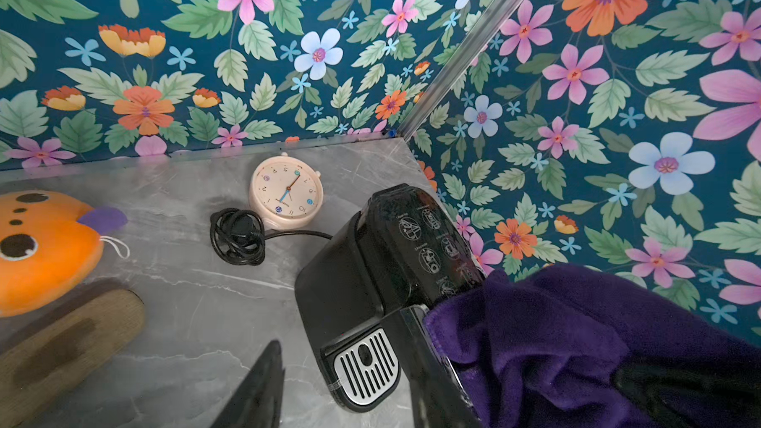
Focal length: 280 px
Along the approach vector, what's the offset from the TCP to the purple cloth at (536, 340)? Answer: 2.1 inches
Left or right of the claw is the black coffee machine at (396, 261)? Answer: right
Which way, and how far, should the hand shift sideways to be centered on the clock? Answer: left by 4.5 inches
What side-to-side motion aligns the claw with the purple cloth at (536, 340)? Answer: right by 4.5 inches
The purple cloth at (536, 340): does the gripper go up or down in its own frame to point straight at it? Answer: down
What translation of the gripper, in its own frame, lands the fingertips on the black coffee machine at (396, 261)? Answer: right by 1.7 inches, then down by 3.4 inches, then forward by 5.7 inches
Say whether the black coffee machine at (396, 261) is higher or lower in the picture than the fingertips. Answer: higher
